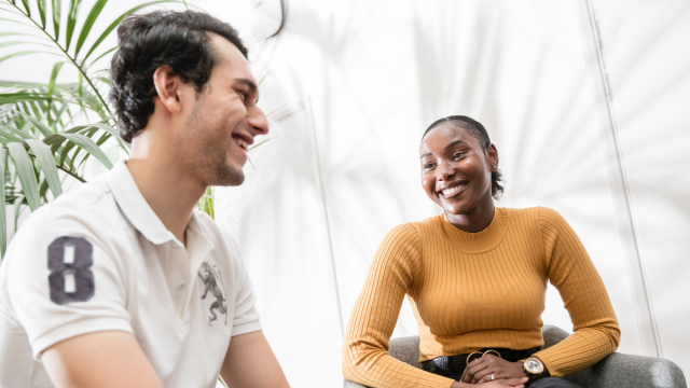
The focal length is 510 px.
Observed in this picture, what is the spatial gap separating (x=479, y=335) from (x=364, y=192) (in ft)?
3.74

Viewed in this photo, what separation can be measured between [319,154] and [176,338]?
76.9 inches

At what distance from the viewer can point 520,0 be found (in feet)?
6.41

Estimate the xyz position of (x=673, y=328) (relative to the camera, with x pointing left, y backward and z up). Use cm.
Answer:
(-103, -160, -42)

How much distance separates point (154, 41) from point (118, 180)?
0.28m

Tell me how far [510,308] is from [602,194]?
0.61 metres

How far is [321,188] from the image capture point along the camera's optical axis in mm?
2697

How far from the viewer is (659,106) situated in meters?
1.62

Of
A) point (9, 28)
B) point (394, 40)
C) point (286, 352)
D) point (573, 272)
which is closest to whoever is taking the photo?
point (573, 272)

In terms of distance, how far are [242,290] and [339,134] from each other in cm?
161

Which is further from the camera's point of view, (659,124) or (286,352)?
(286,352)

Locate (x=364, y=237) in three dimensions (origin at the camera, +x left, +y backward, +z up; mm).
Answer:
(-98, -2494, -215)

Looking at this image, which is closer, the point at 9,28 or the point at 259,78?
the point at 259,78

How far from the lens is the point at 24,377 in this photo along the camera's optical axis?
2.62 feet

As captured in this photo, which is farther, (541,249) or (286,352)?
(286,352)

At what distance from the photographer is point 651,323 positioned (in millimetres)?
1637

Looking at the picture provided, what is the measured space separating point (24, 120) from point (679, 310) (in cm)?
327

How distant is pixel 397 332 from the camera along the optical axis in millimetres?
2350

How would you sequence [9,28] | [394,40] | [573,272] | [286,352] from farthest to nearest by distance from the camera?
[9,28] → [286,352] → [394,40] → [573,272]

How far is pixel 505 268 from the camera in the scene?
1539mm

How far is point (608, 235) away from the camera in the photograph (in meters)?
1.74

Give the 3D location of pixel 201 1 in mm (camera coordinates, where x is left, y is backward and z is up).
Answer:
(1012, -3561, 1354)

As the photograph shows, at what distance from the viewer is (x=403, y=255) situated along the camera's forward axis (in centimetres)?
153
